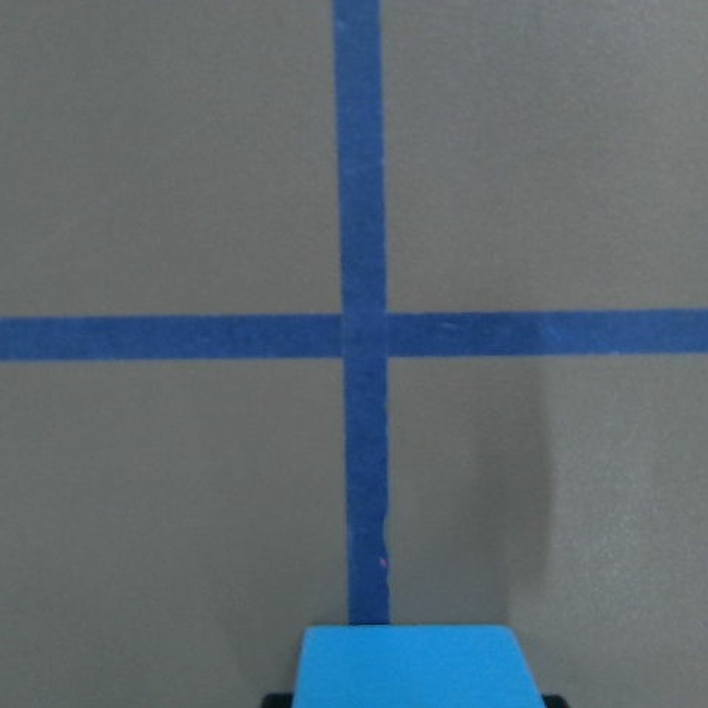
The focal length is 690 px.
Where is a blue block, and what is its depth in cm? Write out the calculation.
Position in the image: (414, 668)
Opposite edges: (299, 670), (528, 670)
Span in pixels = 528 - 299 = 229 px
True span: about 4.8 cm
Distance = focal length * true span / span in pixels = 690 * 4.8 / 229 = 14.5 cm
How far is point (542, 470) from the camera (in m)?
0.159
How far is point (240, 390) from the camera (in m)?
0.158
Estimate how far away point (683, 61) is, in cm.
14.4
